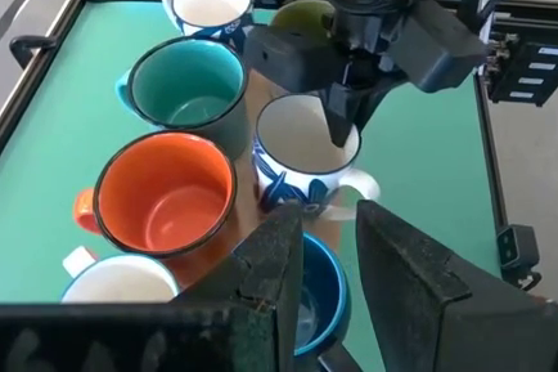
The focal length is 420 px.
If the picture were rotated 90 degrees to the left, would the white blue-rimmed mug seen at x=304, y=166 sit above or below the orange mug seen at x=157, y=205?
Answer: above
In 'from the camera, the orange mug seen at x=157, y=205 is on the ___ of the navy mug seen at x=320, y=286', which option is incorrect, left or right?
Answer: right
